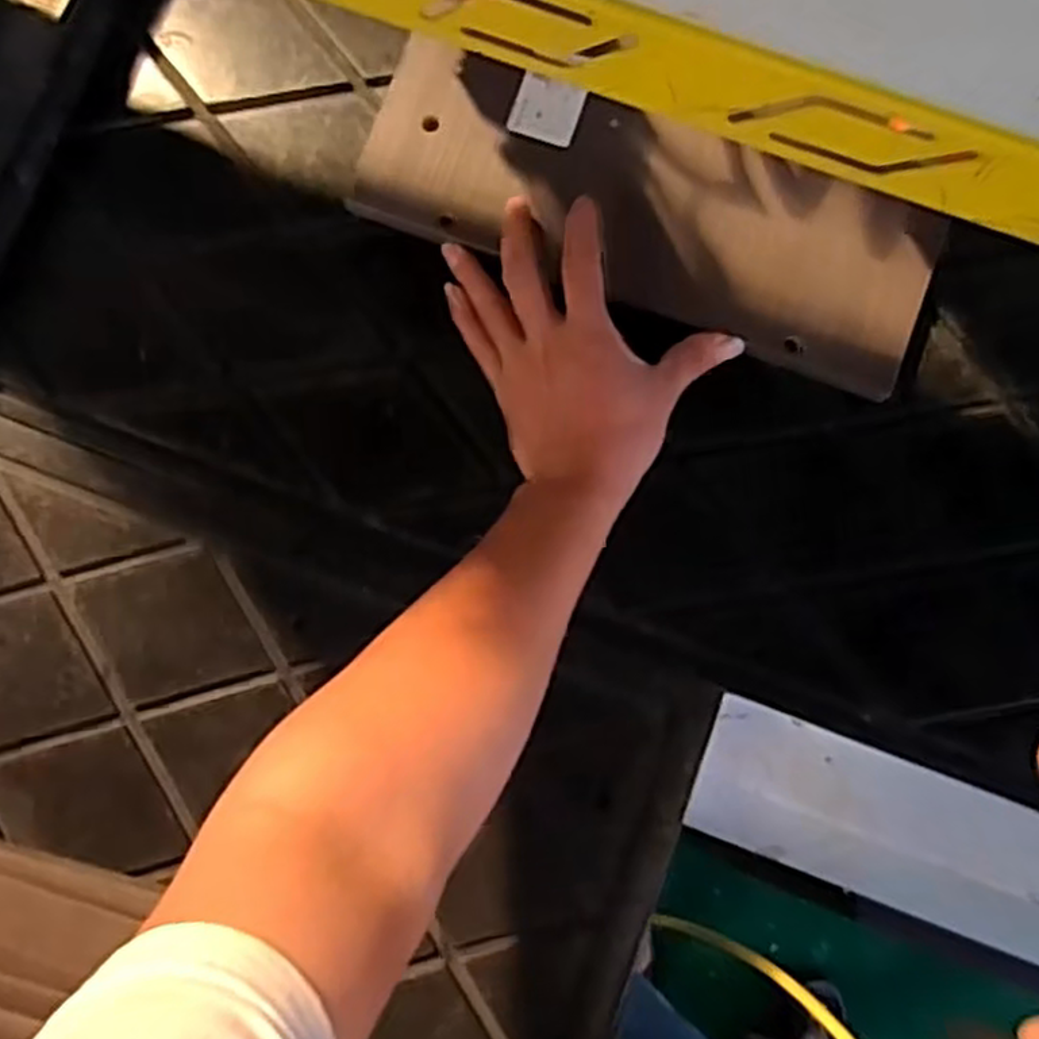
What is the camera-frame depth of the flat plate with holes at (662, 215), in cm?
56.4
